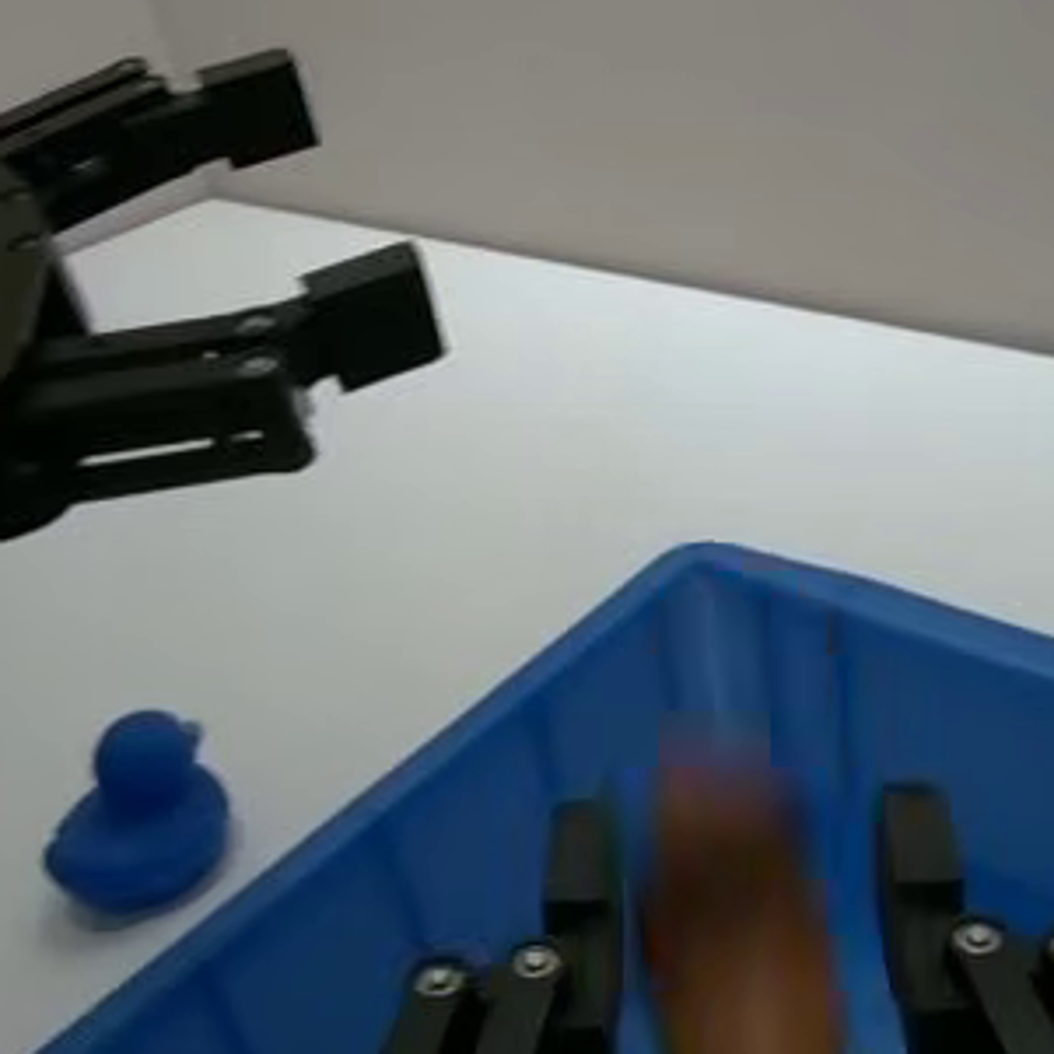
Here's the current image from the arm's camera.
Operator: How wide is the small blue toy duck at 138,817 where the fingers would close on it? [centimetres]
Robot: ~4.1 centimetres
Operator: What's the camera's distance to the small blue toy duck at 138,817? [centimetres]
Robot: ~38.4 centimetres
